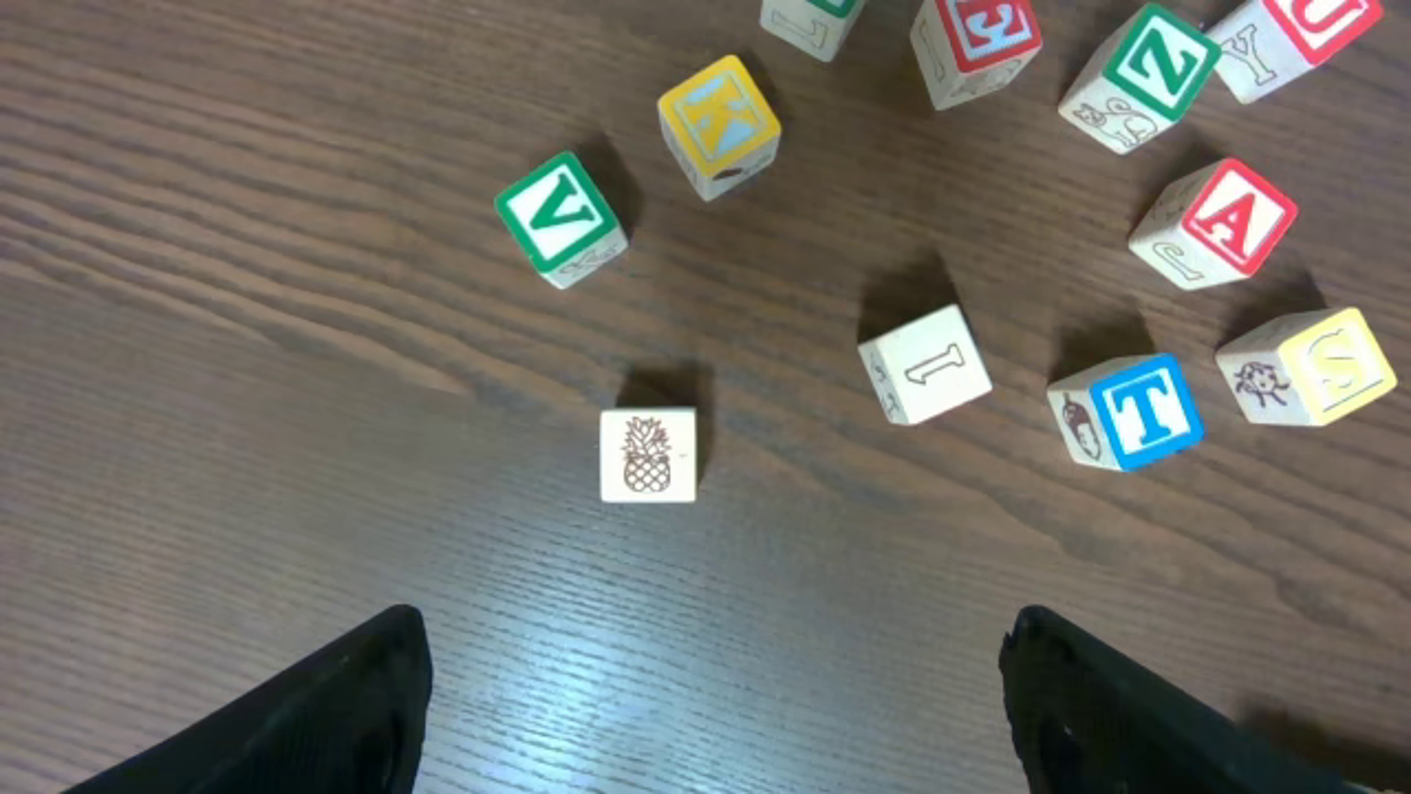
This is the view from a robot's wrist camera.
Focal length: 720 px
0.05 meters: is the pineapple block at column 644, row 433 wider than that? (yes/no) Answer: No.
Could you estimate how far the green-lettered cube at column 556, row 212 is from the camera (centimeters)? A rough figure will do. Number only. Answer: 23
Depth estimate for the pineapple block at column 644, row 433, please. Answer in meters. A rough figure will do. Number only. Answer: 0.23
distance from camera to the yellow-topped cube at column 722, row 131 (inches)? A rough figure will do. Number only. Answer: 9
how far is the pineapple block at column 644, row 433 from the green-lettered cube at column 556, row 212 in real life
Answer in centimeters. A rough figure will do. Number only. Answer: 8
